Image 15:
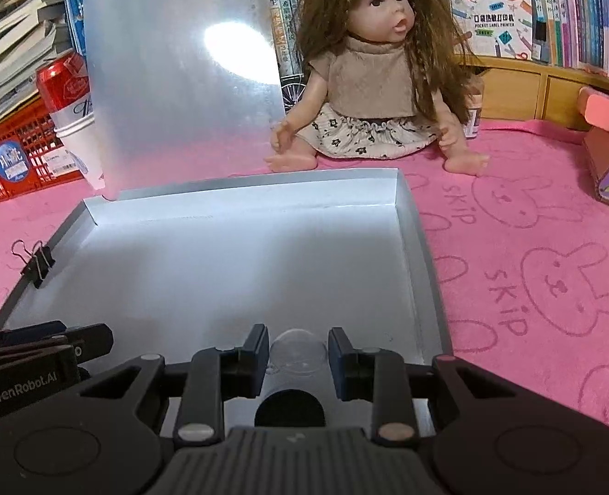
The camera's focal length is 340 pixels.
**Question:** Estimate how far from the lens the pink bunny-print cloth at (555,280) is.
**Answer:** 19.5 centimeters

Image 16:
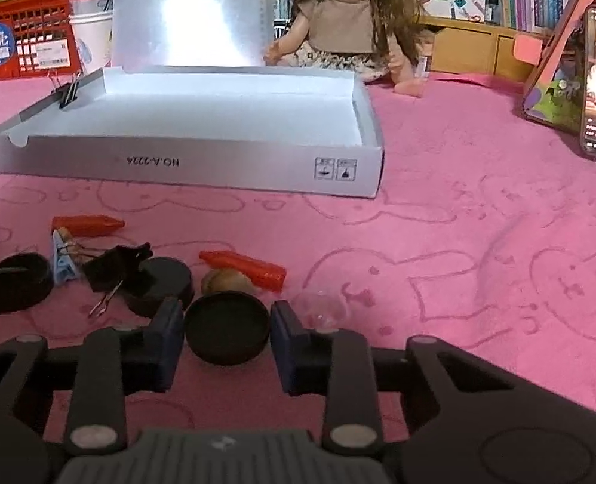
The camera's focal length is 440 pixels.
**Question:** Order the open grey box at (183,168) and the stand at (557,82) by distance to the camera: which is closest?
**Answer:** The open grey box

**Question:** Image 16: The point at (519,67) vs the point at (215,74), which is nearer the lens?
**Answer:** The point at (215,74)

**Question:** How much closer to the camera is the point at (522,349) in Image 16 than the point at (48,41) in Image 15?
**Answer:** 10.0 centimeters

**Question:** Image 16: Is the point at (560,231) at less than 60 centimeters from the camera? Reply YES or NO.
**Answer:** YES

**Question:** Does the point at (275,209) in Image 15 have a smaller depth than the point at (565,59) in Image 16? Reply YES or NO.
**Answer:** YES

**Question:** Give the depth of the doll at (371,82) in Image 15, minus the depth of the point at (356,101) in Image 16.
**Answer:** -12.9 centimeters

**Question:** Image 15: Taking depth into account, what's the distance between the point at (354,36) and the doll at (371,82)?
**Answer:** 5.0 centimeters

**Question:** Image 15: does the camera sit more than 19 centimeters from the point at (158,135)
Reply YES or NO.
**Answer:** YES

